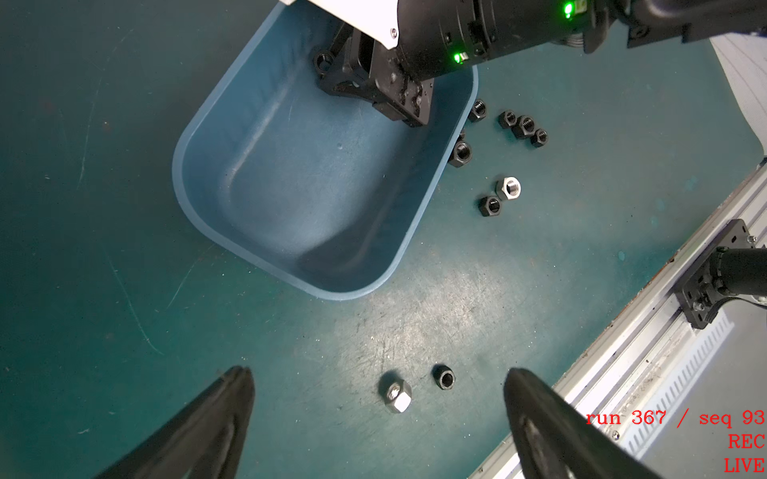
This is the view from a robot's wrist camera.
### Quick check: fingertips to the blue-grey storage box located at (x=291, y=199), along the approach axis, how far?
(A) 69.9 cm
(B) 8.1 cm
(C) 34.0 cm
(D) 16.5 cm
D

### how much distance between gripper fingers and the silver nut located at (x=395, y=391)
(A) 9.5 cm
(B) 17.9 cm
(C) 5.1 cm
B

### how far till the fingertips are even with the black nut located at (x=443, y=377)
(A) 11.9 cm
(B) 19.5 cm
A

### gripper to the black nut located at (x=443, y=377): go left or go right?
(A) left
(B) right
B

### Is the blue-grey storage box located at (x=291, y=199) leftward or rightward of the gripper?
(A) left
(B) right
A

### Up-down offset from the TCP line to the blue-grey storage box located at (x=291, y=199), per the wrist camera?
up: 0.4 cm

